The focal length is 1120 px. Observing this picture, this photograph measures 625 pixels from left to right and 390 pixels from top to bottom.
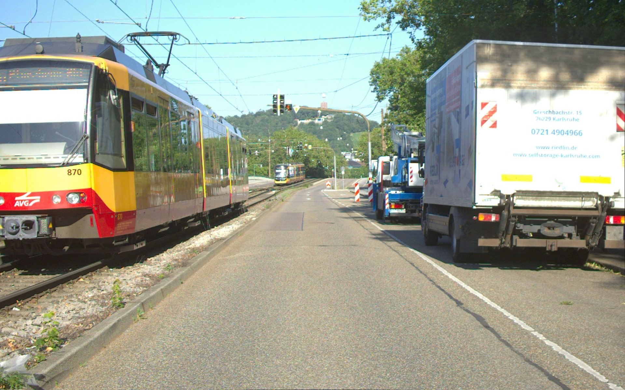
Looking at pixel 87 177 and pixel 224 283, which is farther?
pixel 87 177

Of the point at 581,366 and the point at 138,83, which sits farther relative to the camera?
the point at 138,83

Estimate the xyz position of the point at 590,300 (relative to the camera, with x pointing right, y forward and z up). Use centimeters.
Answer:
(352, 1401, -137)

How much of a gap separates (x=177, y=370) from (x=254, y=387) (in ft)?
2.95

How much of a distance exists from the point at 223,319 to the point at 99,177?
18.8 ft

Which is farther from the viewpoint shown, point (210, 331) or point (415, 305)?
point (415, 305)

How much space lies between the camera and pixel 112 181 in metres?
17.3

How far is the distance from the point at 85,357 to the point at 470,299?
6479 mm

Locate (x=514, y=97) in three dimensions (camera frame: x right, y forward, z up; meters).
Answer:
(3.18, 17.42, 1.45)

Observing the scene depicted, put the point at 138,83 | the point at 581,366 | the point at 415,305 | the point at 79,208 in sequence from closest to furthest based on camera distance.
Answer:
the point at 581,366, the point at 415,305, the point at 79,208, the point at 138,83

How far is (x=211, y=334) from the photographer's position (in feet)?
35.1

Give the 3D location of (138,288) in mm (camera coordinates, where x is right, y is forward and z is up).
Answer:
(-2220, 14419, -1252)

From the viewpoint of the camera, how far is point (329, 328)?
11.3 m

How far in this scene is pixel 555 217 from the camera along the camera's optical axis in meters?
20.2

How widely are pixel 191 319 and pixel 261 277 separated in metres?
5.11

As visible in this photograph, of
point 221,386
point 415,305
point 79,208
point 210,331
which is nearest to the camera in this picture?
point 221,386

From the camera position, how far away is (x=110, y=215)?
683 inches

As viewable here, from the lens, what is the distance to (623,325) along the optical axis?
1171cm

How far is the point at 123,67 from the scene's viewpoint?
58.6 ft

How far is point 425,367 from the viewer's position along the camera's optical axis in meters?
8.99

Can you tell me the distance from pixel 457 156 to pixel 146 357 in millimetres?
12289

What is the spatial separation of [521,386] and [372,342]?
234 centimetres

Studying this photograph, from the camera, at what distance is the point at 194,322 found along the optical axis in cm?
1156
